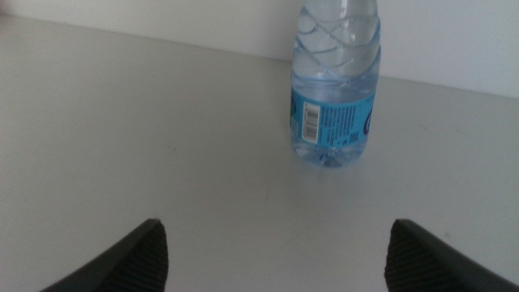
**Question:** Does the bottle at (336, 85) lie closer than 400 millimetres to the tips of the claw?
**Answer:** yes

